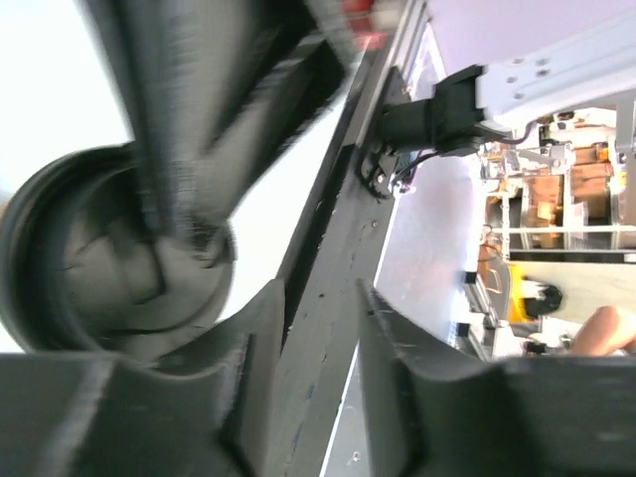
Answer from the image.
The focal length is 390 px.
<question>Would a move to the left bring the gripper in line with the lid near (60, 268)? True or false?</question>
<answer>true</answer>
